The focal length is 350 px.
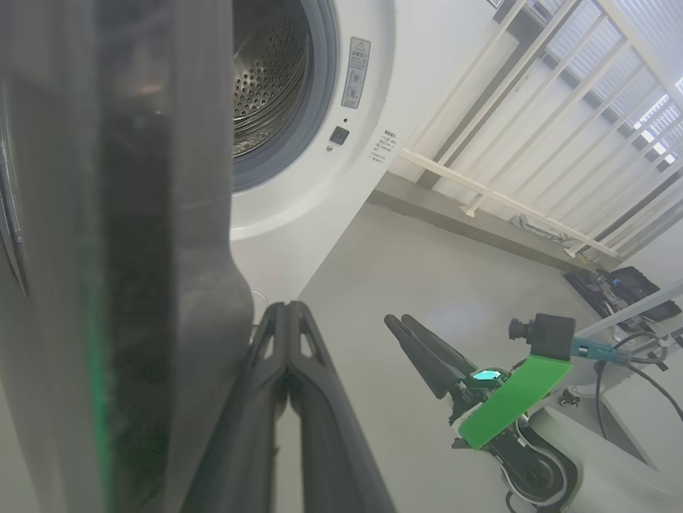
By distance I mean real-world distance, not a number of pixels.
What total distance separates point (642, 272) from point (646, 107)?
0.934m

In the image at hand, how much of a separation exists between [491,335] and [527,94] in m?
0.893

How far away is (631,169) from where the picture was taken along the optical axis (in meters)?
1.720

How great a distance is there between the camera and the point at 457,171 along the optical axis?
5.213 ft

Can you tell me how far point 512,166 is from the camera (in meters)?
1.592

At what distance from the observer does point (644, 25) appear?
1.275 m

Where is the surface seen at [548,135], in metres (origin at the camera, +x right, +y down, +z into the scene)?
(0.830, -0.492, 1.503)

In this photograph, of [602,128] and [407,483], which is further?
[602,128]

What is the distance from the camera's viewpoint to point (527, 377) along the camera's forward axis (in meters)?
0.265

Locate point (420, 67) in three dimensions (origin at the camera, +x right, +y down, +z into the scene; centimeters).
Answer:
(9.6, -23.1, 43.6)

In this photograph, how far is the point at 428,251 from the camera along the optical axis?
1473 mm

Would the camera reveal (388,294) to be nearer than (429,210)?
Yes

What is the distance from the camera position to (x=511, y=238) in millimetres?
1783

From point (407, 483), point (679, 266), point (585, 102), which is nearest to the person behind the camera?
point (407, 483)

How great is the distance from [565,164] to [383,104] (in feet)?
4.932

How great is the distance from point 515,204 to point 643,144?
56.6 cm

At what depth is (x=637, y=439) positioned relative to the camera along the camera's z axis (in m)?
1.186

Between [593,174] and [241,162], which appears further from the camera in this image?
[593,174]

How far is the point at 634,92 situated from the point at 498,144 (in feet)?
1.699

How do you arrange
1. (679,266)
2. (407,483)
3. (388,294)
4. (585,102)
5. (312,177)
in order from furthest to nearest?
(679,266) > (585,102) > (388,294) > (407,483) > (312,177)

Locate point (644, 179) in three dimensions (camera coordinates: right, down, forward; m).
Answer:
(1.417, -0.364, 1.776)

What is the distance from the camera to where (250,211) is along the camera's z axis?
1.747 ft

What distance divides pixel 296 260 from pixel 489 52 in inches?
44.18
